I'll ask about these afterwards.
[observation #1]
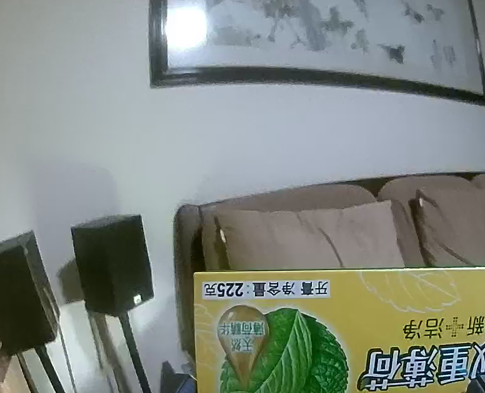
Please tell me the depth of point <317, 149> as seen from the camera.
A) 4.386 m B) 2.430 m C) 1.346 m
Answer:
C
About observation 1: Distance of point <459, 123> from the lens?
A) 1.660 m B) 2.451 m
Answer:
A
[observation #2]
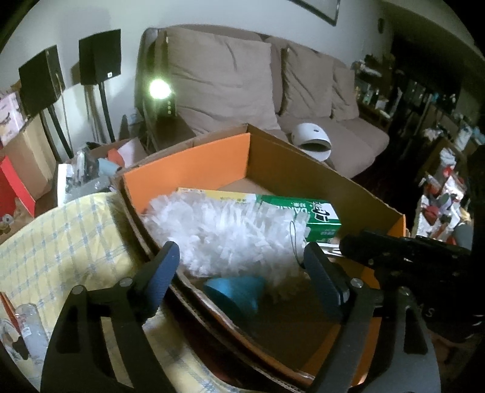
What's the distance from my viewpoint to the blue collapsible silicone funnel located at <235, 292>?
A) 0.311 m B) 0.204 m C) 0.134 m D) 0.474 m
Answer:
C
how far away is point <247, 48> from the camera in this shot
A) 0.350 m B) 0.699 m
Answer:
B
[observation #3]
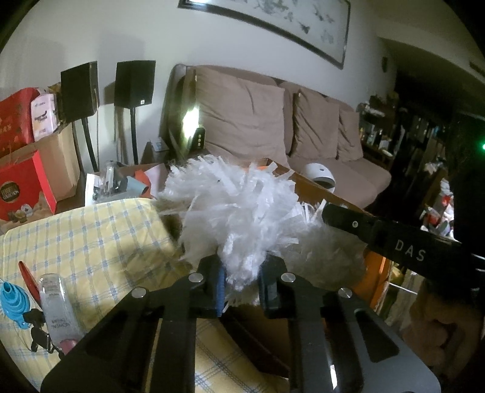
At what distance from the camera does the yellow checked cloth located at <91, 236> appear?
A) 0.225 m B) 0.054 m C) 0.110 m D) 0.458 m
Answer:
A
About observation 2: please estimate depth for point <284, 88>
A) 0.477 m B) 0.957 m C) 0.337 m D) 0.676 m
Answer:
B
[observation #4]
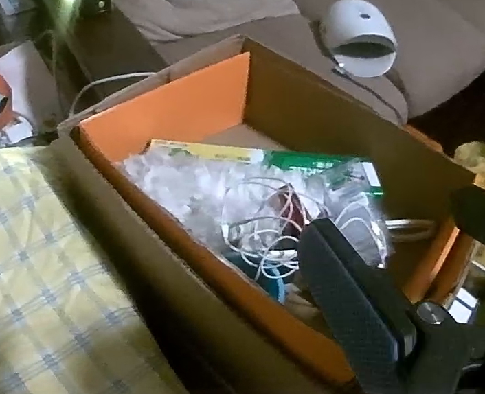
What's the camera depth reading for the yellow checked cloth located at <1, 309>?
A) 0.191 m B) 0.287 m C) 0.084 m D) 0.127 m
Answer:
B
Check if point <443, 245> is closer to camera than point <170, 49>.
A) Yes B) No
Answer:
A
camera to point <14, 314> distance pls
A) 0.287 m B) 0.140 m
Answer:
A
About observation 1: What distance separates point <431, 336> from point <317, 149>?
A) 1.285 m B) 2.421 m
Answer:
A
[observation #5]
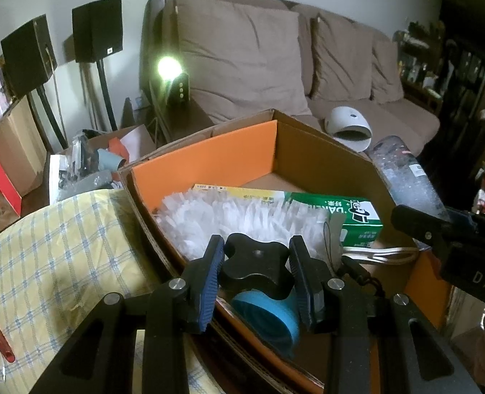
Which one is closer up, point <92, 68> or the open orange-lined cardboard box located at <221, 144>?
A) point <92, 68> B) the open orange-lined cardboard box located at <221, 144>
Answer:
B
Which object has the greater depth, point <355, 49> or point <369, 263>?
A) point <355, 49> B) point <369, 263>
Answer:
A
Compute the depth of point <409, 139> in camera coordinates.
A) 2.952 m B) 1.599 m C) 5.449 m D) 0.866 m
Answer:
D
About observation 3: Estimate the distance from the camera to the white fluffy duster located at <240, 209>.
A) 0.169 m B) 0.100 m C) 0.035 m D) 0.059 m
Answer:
B
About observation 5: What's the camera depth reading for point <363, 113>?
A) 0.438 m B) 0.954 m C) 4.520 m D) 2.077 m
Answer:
B
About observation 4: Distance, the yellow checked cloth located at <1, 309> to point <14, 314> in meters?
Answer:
0.012 m
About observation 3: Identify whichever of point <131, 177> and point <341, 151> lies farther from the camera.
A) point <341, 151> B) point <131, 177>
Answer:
A
